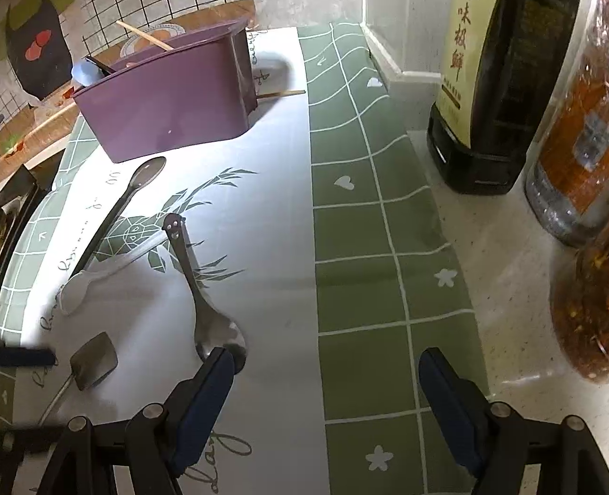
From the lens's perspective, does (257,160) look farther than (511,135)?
Yes

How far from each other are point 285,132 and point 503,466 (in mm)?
280

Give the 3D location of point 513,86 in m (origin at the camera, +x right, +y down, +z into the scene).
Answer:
(0.121, -0.101, 0.121)

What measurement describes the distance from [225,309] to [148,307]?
6.0 centimetres

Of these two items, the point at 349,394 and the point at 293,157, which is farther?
the point at 293,157

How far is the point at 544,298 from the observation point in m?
0.146

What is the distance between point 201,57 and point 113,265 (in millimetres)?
182

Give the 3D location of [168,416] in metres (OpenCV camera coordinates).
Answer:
(-0.041, 0.047, 0.067)

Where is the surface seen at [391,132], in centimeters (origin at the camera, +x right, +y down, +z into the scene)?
(6.6, -9.1, 20.8)

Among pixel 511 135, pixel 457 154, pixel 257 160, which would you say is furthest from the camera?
pixel 257 160

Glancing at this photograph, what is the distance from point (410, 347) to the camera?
0.451 feet

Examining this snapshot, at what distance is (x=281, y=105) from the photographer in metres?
0.289

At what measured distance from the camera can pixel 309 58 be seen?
0.315 m

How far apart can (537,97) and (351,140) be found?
155 millimetres

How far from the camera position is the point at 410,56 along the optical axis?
201mm

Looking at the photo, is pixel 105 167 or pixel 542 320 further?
pixel 105 167

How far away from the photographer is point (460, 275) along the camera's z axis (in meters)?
0.149

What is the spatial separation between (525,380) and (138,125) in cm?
38.2

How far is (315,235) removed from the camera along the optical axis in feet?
0.626

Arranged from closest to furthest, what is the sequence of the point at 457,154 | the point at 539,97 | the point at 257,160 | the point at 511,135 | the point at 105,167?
1. the point at 539,97
2. the point at 511,135
3. the point at 457,154
4. the point at 257,160
5. the point at 105,167

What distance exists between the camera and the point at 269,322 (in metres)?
0.160

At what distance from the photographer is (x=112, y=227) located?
0.224 metres

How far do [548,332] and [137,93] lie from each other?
381 mm
